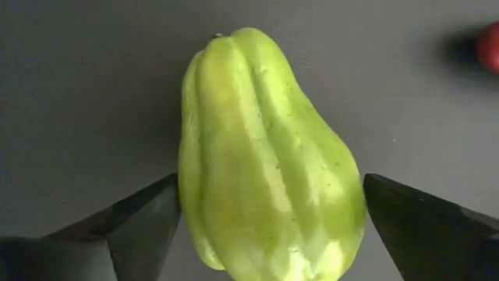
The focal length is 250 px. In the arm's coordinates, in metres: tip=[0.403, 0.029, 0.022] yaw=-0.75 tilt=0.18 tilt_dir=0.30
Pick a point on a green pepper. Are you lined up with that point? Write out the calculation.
Green pepper: at (261, 148)
Spot straight below the gripper: (275, 184)
Error right in the image: about -0.008 m
Error up in the image: about 0.021 m
Image right, in the arm's axes = (cos(yaw), sin(yaw)) = (cos(-0.75), sin(-0.75)) = (0.732, -0.682)
Image up, in the arm's axes = (-sin(yaw), cos(yaw)) = (0.682, 0.732)
Move = error right * image right + error up * image up = -0.008 * (0.732, -0.682) + 0.021 * (0.682, 0.732) = (0.008, 0.021) m
Target = tip + move = (0.403, 0.029) + (0.008, 0.021) = (0.411, 0.050) m
Length of the move = sqrt(0.008^2 + 0.021^2) = 0.022 m
Lined up (within 0.02 m)? 0.022 >= 0.02, so no
